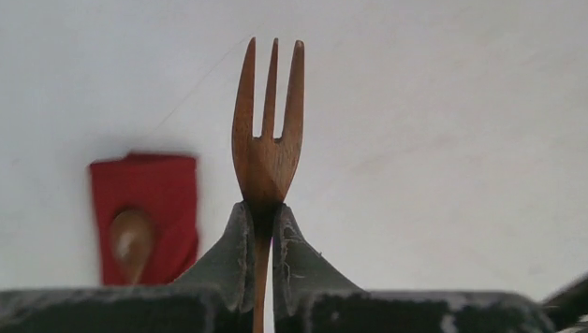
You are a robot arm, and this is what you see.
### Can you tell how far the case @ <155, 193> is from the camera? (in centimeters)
approx. 32.2 cm

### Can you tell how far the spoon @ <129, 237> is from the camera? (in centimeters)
approx. 32.1 cm

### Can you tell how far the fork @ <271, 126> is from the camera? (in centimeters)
approx. 13.6 cm

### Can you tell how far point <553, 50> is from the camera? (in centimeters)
approx. 30.4 cm

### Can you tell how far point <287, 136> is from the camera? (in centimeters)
approx. 13.5 cm

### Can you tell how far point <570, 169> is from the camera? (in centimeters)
approx. 31.3 cm

